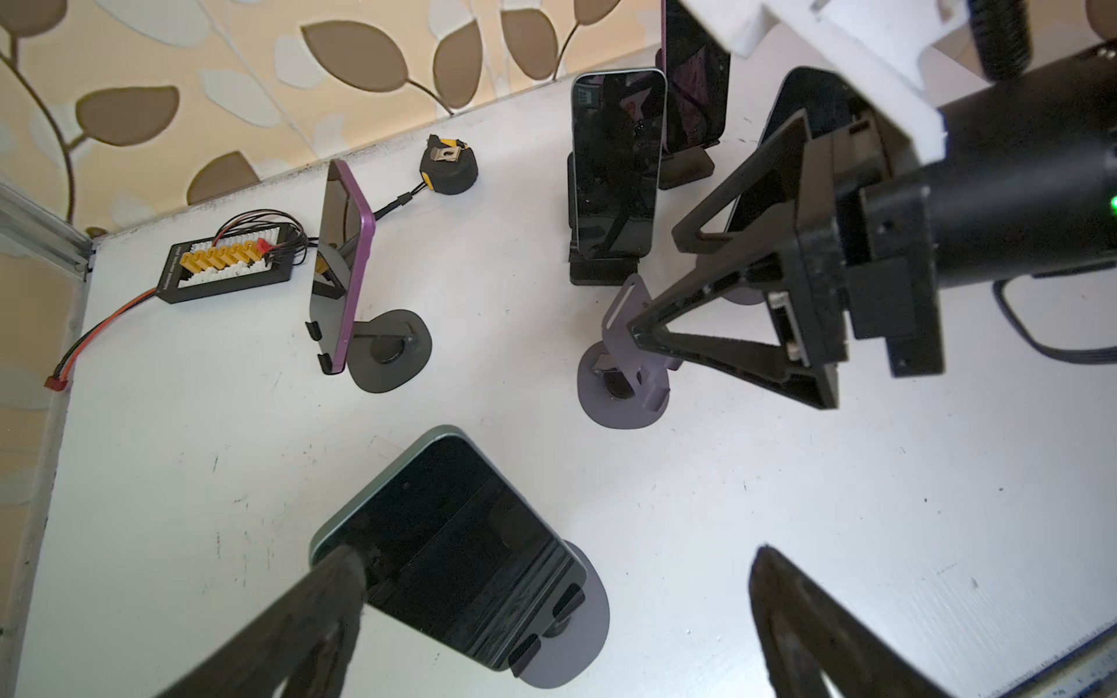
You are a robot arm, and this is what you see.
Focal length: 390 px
> Answer false or true: the dark phone @ (614,100) is to the right of the purple phone @ (347,228).
True.
> After a horizontal flip of the picture, which one should I tell a viewer is the leftmost, the purple phone @ (347,228) or the dark phone @ (614,100)?
The dark phone.
